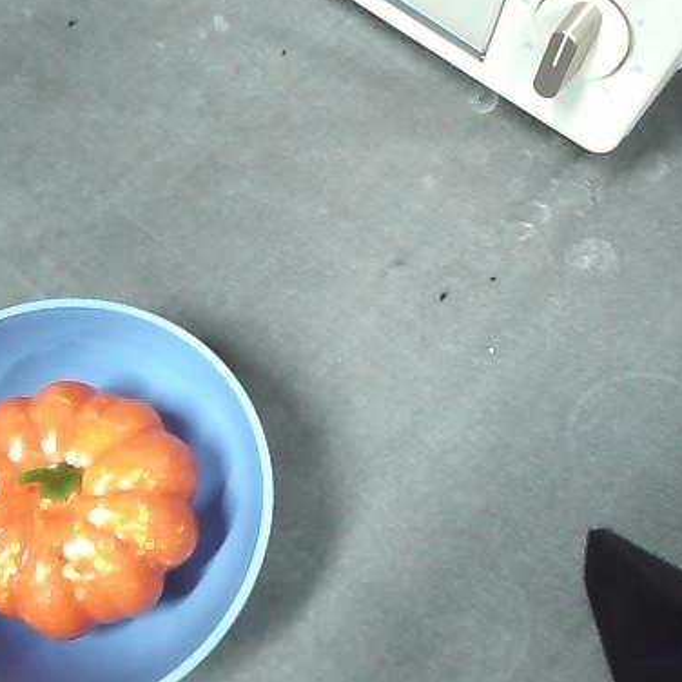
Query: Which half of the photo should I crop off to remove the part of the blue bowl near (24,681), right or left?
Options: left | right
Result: left
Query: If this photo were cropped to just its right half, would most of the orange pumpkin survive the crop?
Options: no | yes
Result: no
